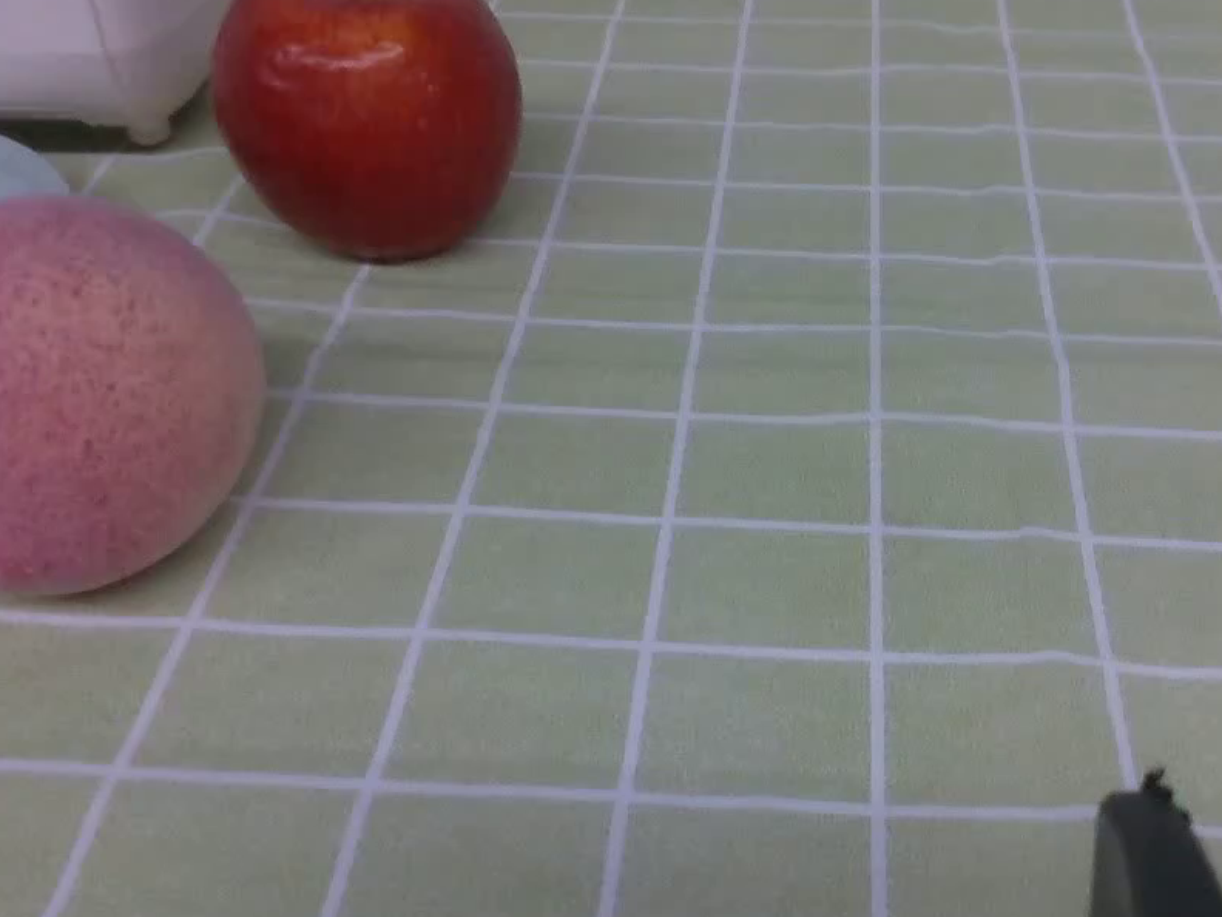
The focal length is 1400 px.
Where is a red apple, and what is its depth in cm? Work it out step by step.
Pixel: (363, 87)
Edge pixels: (216, 118), (520, 118)
Apparent span = 520 − 216 = 304 px
Actual span ≈ 7.8 cm
Distance from the camera = focal length × actual span / apparent span = 1400 × 7.8 / 304 = 35.9 cm
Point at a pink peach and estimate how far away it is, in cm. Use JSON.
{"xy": [54, 362], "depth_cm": 25.9}
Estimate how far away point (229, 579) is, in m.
0.306
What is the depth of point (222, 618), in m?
0.297
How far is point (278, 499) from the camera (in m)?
0.325
